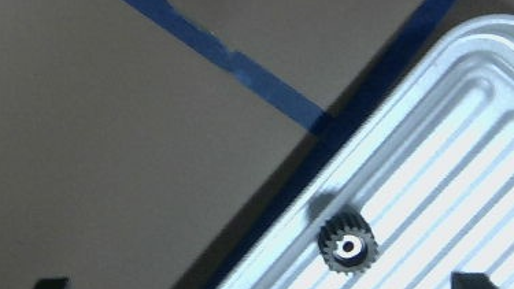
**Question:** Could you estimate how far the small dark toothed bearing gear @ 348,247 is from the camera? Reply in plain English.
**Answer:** The small dark toothed bearing gear @ 348,247 sits about 24.2 cm away.

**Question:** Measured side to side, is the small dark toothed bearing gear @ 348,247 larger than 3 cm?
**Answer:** No

